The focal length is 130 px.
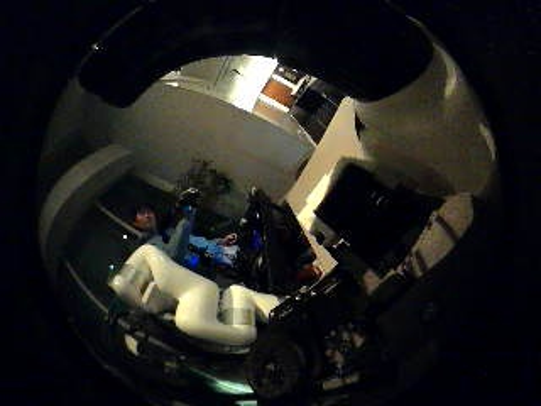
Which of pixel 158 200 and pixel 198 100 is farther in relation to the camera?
pixel 158 200

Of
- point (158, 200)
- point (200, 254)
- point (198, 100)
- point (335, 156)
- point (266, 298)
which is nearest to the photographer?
point (266, 298)

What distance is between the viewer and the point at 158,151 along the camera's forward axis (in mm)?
1645

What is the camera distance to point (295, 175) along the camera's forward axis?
6.665 feet

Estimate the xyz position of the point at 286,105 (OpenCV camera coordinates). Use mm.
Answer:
(797, -4246, 4883)

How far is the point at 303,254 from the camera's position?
3.345ft

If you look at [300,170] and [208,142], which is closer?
[208,142]

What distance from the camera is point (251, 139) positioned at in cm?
170.3

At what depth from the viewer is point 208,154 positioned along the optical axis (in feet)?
5.844

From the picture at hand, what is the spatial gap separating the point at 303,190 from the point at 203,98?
6.019 feet

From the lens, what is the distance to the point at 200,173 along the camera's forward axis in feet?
5.923

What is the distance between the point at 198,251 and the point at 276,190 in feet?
5.423

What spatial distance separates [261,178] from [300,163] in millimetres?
662

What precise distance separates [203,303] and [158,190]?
2.547m

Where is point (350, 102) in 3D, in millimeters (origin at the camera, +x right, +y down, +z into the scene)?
(499, -597, 563)

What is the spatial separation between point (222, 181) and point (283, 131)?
1.229 m

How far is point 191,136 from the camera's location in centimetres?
159.9

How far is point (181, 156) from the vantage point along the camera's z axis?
1748mm

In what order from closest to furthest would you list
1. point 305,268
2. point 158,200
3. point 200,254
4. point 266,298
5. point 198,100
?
point 266,298, point 200,254, point 305,268, point 198,100, point 158,200

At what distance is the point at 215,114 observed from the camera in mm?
1473

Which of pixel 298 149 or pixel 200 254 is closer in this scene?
pixel 200 254

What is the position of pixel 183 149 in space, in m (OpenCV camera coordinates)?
(-1.341, -0.798, 1.695)

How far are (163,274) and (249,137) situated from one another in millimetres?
1818
